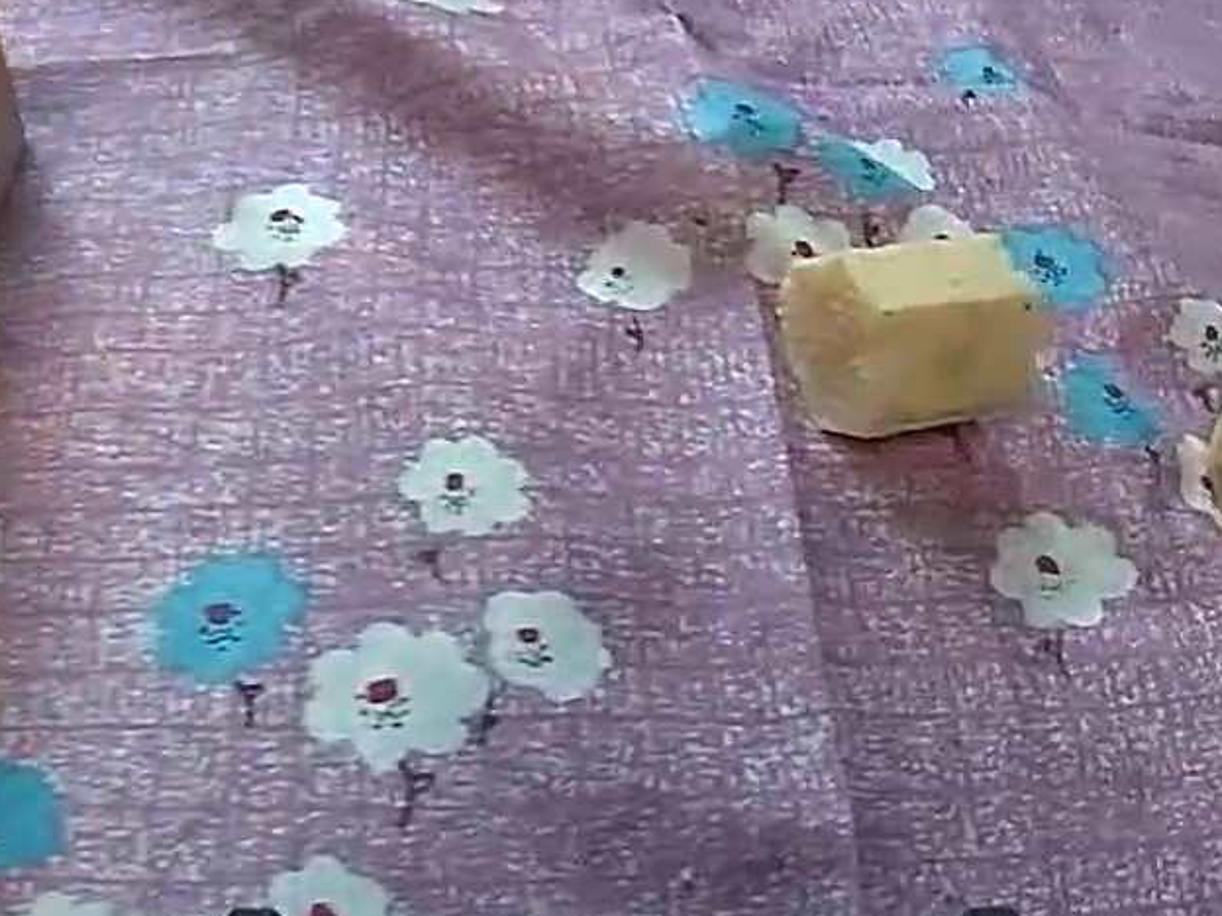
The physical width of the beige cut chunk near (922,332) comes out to 3.1 centimeters.
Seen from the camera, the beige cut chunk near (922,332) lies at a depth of 18.7 centimeters.
